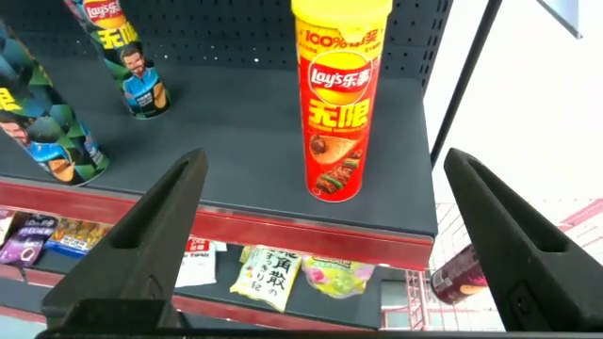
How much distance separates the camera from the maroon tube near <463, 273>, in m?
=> 0.513 m
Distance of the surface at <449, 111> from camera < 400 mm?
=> No
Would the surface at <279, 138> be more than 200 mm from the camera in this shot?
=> Yes
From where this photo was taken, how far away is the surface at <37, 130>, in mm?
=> 329 mm
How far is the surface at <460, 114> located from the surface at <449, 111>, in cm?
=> 6.4 cm
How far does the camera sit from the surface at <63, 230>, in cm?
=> 81.2 cm
